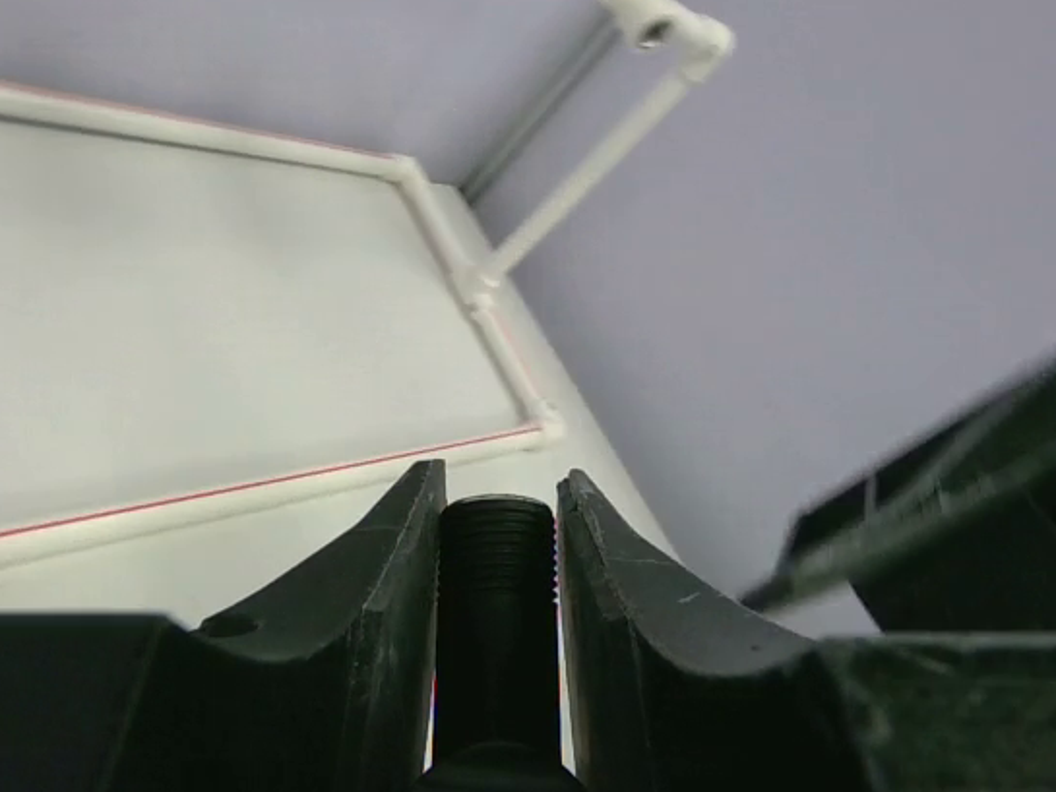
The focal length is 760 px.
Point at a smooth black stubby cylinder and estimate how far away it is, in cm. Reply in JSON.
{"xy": [495, 568], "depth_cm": 12.6}
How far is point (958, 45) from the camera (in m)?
0.697
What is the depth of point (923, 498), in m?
0.164
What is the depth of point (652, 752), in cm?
5.6
